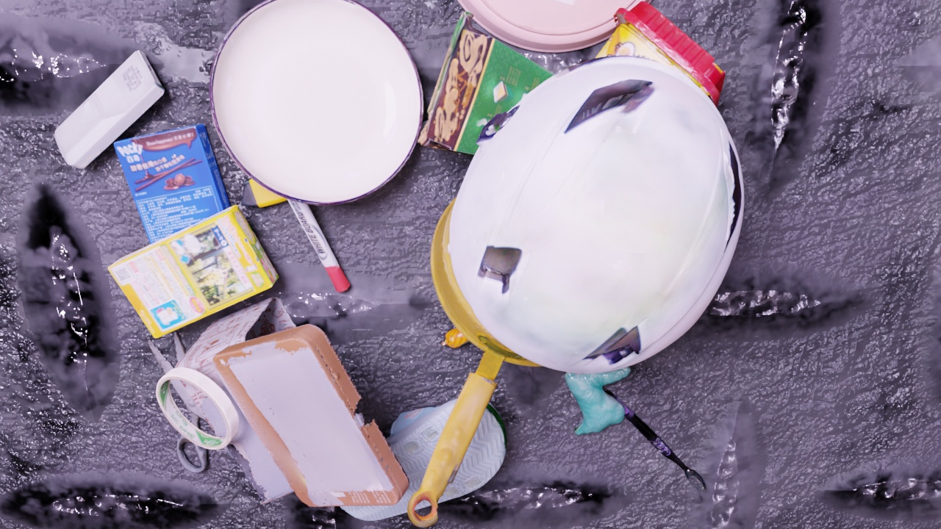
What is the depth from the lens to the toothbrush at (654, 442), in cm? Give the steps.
Opposite edges: (604, 390), (706, 488)
Real size across the line of sight ≈ 16.7 cm
Size in the image = √((706 − 604)² + (488 − 390)²) = 141 px
Focal length ≈ 670 px
Distance from the camera = focal length × real size / size in the image = 670 × 16.7 / 141 = 79.4 cm
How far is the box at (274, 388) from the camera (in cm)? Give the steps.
Opposite edges: (271, 297), (389, 504)
Real size across the line of sight ≈ 23.0 cm
Size in the image = √((389 − 271)² + (504 − 297)²) = 238 px
Distance from the camera = focal length × real size / size in the image = 670 × 23.0 / 238 = 64.7 cm
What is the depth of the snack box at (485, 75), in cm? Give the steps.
Opposite edges: (500, 41), (425, 146)
Real size across the line of sight ≈ 11.7 cm
Size in the image = √((500 − 425)² + (146 − 41)²) = 129 px
Distance from the camera = focal length × real size / size in the image = 670 × 11.7 / 129 = 60.8 cm
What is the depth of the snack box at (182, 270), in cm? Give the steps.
Opposite edges: (130, 303), (260, 242)
Real size across the line of sight ≈ 14.3 cm
Size in the image = √((260 − 130)² + (303 − 242)²) = 144 px
Distance from the camera = focal length × real size / size in the image = 670 × 14.3 / 144 = 66.5 cm
